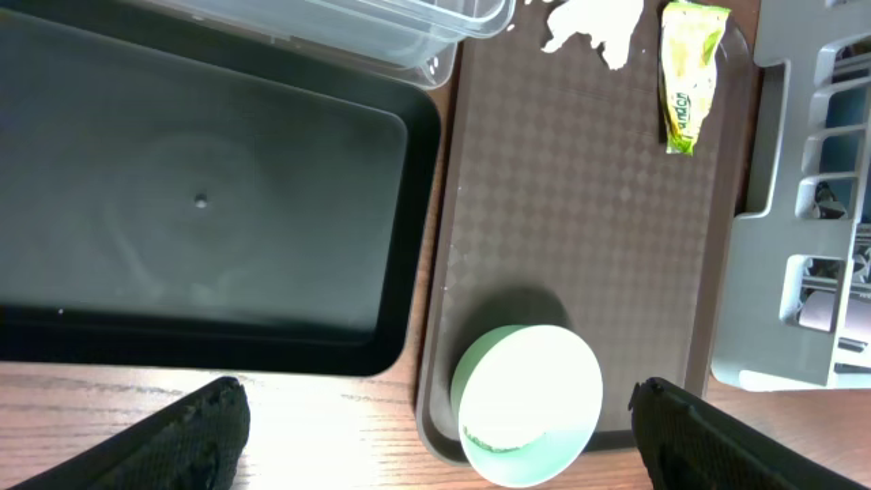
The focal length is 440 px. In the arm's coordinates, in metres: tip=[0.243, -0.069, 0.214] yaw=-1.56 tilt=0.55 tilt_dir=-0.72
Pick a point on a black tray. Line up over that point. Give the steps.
Black tray: pixel (219, 162)
Going straight down, the gripper lands at: (313, 277)
Gap right in the picture ≈ -0.056 m
Gap up in the picture ≈ 0.074 m
Picture right, in the arm's axes = (cos(yaw), sin(yaw)) = (cos(-1.56), sin(-1.56)) = (0.011, -1.000)
Picture up, in the arm's axes = (-sin(yaw), cos(yaw)) = (1.000, 0.011)
Move = gap right × picture right + gap up × picture up = -0.056 × (0.011, -1.000) + 0.074 × (1.000, 0.011) = (0.073, 0.057) m
Goal = tip + move = (0.243, -0.069) + (0.073, 0.057) = (0.316, -0.012) m
Distance to move = √(0.073² + 0.057²) = 0.093 m
Lined up before moving (within 0.02 m)? 0.093 ≥ 0.02, so no
